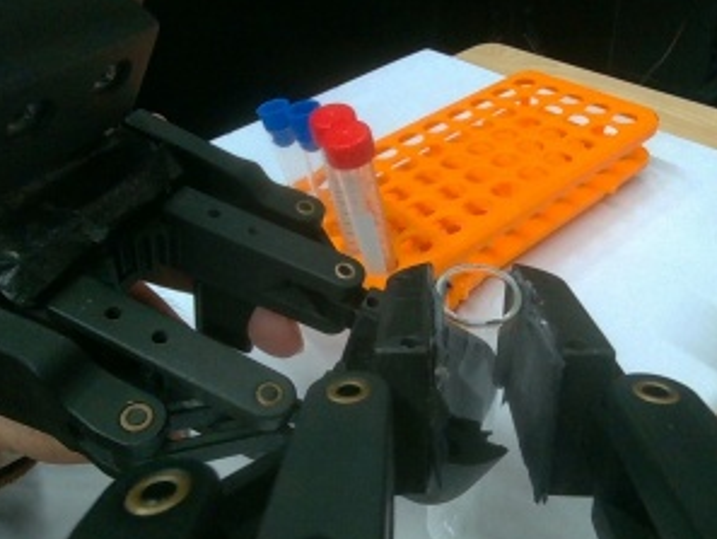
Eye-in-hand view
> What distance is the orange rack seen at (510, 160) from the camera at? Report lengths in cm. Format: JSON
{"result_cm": 33.0}
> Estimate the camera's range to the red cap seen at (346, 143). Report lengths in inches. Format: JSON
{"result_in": 8.2}
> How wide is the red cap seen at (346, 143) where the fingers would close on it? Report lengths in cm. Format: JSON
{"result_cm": 1.9}
